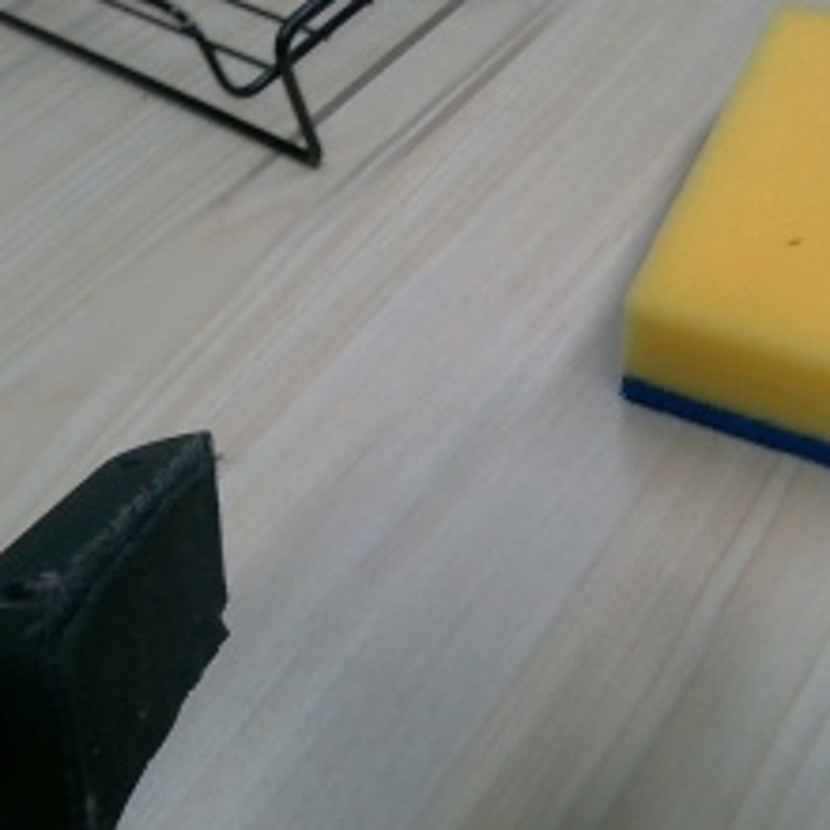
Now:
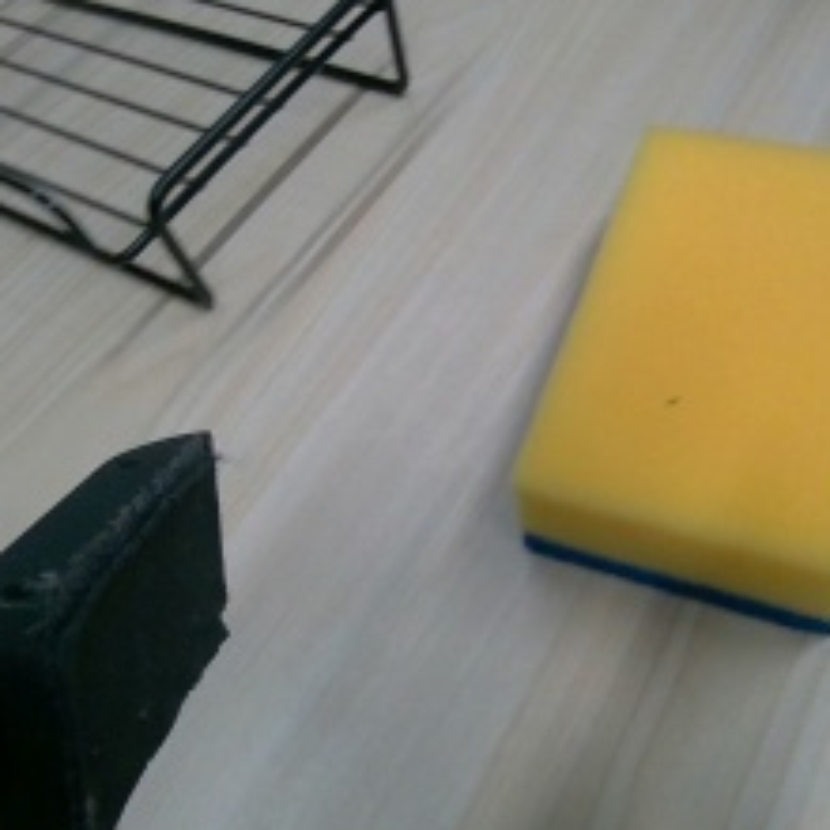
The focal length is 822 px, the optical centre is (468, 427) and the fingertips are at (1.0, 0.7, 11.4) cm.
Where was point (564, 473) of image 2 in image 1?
[679, 300]
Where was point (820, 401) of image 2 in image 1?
out of view
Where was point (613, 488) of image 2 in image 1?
[728, 316]
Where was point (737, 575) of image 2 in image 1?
out of view
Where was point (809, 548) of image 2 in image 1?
out of view
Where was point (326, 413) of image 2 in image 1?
[427, 265]
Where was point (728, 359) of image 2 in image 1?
out of view
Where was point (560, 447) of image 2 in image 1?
[676, 275]
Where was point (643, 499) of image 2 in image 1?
[758, 329]
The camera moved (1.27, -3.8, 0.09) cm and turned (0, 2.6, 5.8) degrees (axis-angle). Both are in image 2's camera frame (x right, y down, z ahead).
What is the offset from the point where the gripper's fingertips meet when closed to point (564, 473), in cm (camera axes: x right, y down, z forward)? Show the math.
In image 1: (679, 300)
Lens distortion: small
With the camera's turn undone = (679, 300) rotated by (0, -2.6, -5.8) degrees = (626, 283)
Parallax in y = 283 - 473 = -190 px
Pixels from centre = 283 - 427 = -144 px
Depth = (focal length * move down - pixels from centre * move ahead) / parallax = (822 * (-3.8) - (-144) * 0.09) / (-190) = (-3123.6 - (-12.96)) / (-190) = -3110.64 / (-190) = 16.4 cm
Right of the camera = (x - centre x) * depth / focal length = (564 - 468) * 16.4 / 822 = 1.9 cm
Down from the camera = (y - centre y) * depth / focal length = (473 - 427) * 16.4 / 822 = 0.9 cm
Offset = (right, down, depth) - fingertips = (1.9, 0.9, 16.4) - (1.0, 0.7, 11.4) = (0.9, 0.2, 5.0) cm
Would closing now pinch that exact spot? no
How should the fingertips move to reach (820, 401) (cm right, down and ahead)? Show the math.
In image 1: out of view, so can't triangulate
Depth by eye: about 16.2 cm
Right of the camera = (x - centre x) * depth / focal length = (820 - 468) * 16.2 / 822 = 6.9 cm
Down from the camera = (y - centre y) * depth / focal length = (401 - 427) * 16.2 / 822 = -0.5 cm
Offset = (right, down, depth) - fingertips = (6.9, -0.5, 16.2) - (1.0, 0.7, 11.4) = (5.9, -1.2, 4.8) cm
Would closing now pinch that exact spot? no
